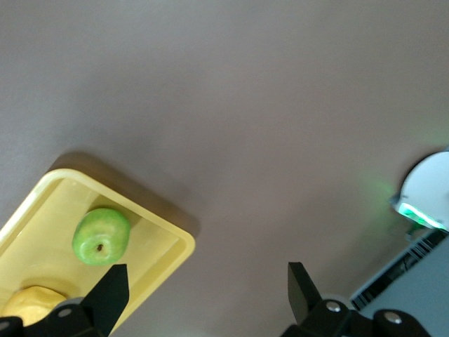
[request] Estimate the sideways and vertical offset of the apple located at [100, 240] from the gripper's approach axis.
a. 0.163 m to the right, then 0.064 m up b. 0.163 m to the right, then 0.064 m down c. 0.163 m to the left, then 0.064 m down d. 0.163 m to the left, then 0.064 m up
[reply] c
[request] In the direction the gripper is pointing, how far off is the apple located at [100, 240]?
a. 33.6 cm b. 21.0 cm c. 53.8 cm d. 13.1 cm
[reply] b
